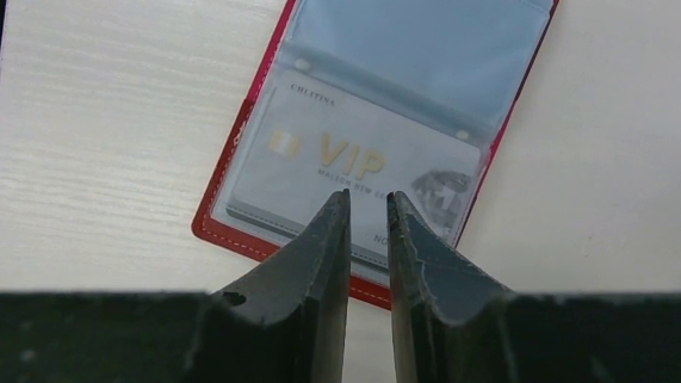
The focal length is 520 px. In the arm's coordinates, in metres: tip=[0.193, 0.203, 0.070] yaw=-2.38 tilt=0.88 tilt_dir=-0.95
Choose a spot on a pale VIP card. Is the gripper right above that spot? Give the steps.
Pale VIP card: pixel (328, 143)
Spot straight below the gripper: (346, 182)
Error right in the picture ≈ -0.007 m
Error up in the picture ≈ 0.015 m
Picture right, in the arm's axes = (cos(yaw), sin(yaw)) = (cos(-2.38), sin(-2.38)) = (-0.724, -0.690)
Picture up, in the arm's axes = (-sin(yaw), cos(yaw)) = (0.690, -0.724)
Move = error right × picture right + error up × picture up = -0.007 × (-0.724, -0.690) + 0.015 × (0.690, -0.724) = (0.015, -0.006) m
Target = tip + move = (0.193, 0.203) + (0.015, -0.006) = (0.208, 0.197) m
Distance to move = √(0.015² + (-0.006)²) = 0.016 m
Lined up (within 0.02 m)? 0.016 < 0.02, so yes
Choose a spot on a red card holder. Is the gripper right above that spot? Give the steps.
Red card holder: pixel (212, 229)
Spot straight below the gripper: (346, 182)
Error right in the picture ≈ -0.052 m
Error up in the picture ≈ -0.018 m
Picture right, in the arm's axes = (cos(yaw), sin(yaw)) = (cos(-2.38), sin(-2.38)) = (-0.724, -0.690)
Picture up, in the arm's axes = (-sin(yaw), cos(yaw)) = (0.690, -0.724)
Move = error right × picture right + error up × picture up = -0.052 × (-0.724, -0.690) + (-0.018) × (0.690, -0.724) = (0.025, 0.049) m
Target = tip + move = (0.193, 0.203) + (0.025, 0.049) = (0.218, 0.252) m
Distance to move = √(0.025² + 0.049²) = 0.055 m
Lined up (within 0.02 m)? 0.055 ≥ 0.02, so no
